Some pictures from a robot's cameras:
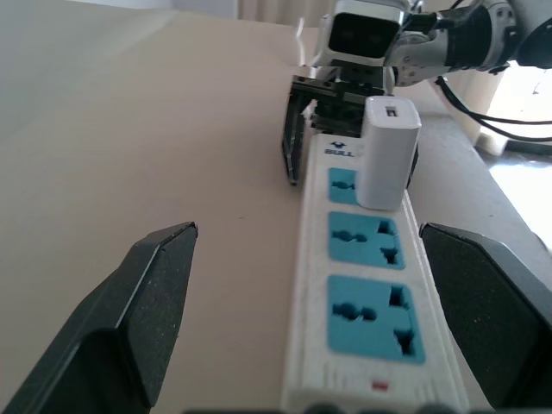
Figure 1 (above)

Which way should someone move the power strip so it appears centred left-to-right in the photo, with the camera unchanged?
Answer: left
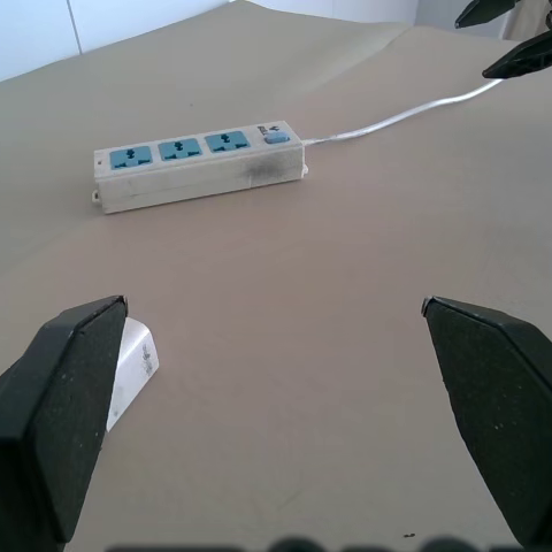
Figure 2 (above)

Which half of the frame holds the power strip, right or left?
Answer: left
